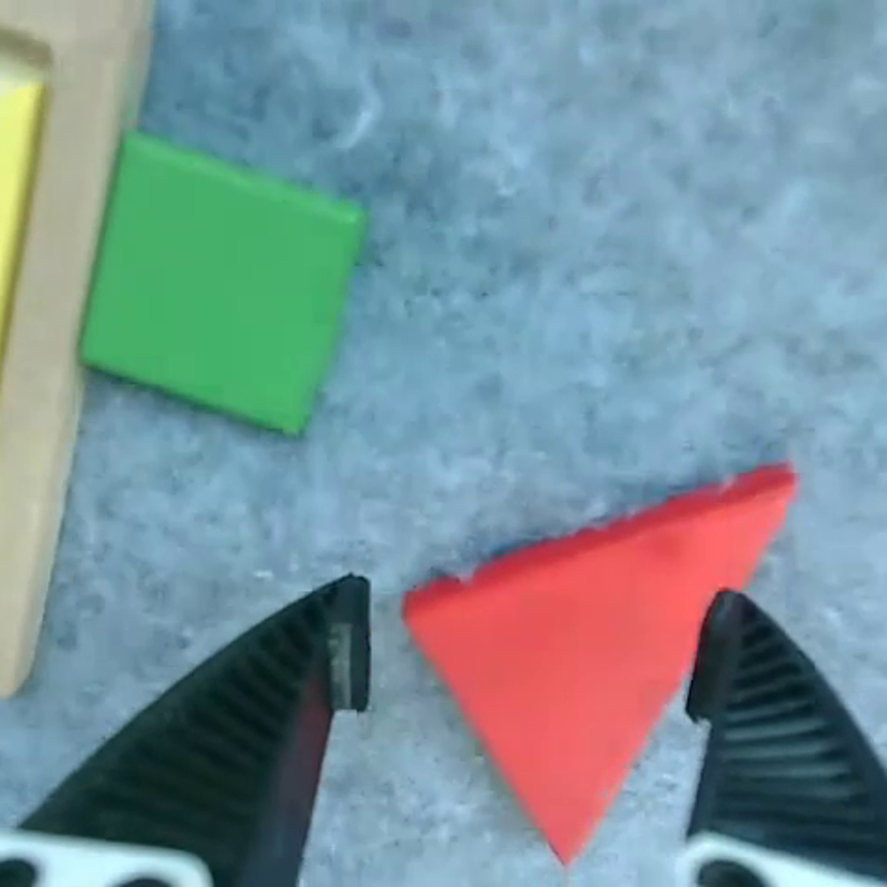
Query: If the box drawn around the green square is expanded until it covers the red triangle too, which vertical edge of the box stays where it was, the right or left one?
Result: left
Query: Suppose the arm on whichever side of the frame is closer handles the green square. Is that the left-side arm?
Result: yes
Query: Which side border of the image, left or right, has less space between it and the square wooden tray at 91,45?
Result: left
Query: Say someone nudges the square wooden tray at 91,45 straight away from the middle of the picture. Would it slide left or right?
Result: left
